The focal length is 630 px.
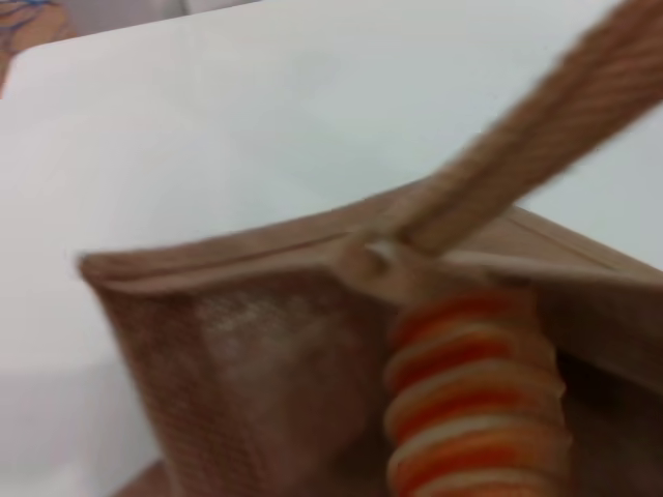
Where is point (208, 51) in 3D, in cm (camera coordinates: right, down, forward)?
(-12.3, -18.8, 59.8)

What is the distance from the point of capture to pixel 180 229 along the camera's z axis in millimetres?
417

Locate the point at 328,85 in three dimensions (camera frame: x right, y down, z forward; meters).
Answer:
(-0.008, -0.138, 0.527)

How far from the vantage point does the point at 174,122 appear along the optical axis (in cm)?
51.5

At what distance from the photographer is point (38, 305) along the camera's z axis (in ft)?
1.260

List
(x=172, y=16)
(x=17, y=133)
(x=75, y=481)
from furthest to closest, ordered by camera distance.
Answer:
(x=172, y=16) → (x=17, y=133) → (x=75, y=481)

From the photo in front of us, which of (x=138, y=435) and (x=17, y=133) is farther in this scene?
(x=17, y=133)

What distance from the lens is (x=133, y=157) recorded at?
1.591 ft

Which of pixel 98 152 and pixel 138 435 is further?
pixel 98 152

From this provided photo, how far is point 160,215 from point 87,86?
220 millimetres

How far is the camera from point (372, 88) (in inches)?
20.24

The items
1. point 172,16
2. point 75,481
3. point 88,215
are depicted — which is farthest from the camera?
point 172,16

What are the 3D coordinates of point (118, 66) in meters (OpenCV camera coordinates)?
(-0.208, -0.173, 0.598)

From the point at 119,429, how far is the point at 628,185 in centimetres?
32.7

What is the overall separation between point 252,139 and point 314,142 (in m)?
0.050

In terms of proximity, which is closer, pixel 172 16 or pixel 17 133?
pixel 17 133

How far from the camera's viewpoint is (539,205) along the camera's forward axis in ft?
1.284

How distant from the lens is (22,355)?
35.8 centimetres

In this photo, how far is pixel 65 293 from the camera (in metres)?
0.389

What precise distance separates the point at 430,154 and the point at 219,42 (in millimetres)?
279

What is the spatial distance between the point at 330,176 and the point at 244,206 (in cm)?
6.3

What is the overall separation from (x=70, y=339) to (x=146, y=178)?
14.6 cm

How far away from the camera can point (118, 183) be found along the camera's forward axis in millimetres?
464
